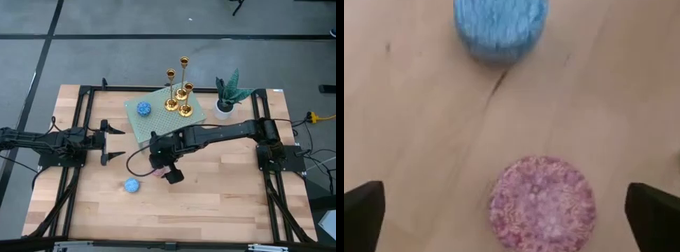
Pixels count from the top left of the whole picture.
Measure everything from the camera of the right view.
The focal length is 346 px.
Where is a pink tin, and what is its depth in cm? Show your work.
Pixel: (542, 208)
Opposite edges: (494, 185), (590, 233)
Apparent size = sqrt((590 - 494)**2 + (233 - 185)**2) = 107 px
Physical size ~ 6.1 cm
Depth = focal length * physical size / apparent size = 346 * 6.1 / 107 = 19.7 cm
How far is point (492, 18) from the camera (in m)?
0.22
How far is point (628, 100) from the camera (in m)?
0.25
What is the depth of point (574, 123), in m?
0.25
